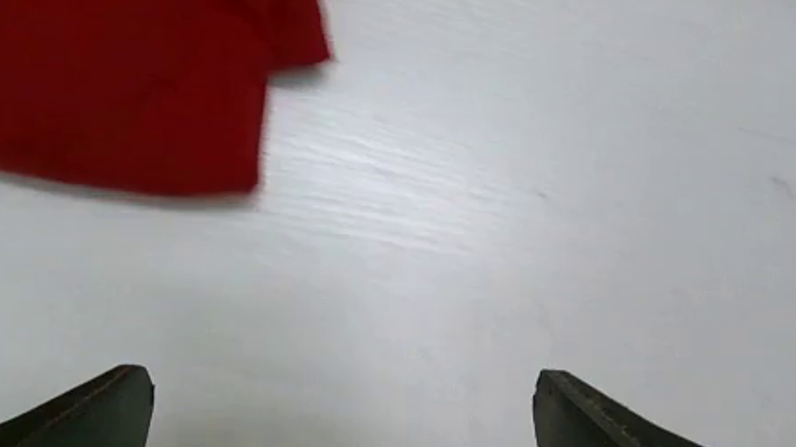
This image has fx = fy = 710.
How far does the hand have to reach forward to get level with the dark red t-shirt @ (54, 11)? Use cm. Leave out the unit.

19.5

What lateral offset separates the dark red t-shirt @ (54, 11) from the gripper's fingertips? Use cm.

12.4 to the left

